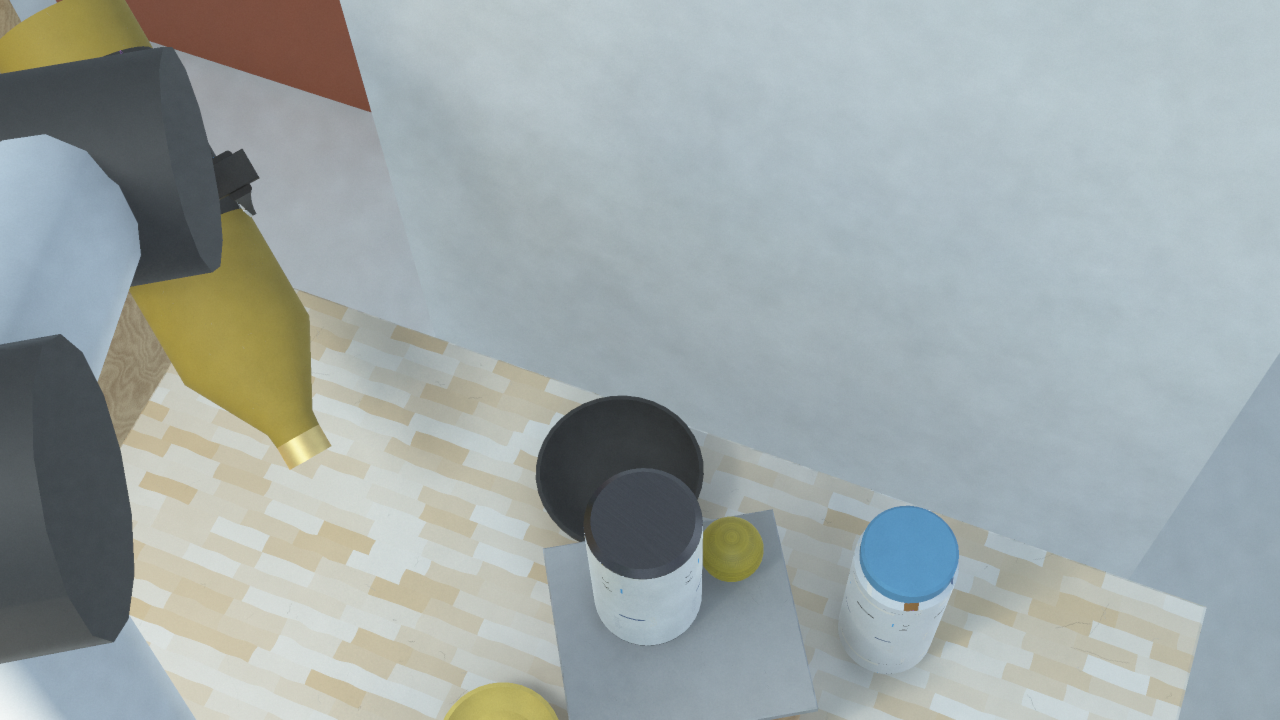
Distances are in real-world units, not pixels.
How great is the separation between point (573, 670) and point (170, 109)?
0.45m

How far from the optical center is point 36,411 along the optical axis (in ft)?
1.57

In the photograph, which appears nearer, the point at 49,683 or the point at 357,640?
the point at 49,683

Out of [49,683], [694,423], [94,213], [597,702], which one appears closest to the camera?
[49,683]

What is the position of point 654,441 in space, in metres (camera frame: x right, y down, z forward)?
(0.010, 0.058, 1.161)

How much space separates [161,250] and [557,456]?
50.7 centimetres

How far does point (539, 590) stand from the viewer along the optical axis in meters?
1.12

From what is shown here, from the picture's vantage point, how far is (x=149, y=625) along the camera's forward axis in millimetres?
1117

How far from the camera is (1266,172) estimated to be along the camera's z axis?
1.06 m

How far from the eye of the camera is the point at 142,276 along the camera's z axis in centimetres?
69.2

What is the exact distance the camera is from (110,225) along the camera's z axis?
0.64 metres

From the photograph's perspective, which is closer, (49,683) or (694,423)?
(49,683)

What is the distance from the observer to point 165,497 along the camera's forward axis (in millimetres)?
1162

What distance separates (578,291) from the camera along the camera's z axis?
5.167 feet

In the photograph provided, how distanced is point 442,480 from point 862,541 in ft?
1.09

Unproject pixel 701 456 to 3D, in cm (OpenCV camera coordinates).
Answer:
(4.3, 6.7, 112.7)

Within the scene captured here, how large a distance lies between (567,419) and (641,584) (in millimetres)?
272
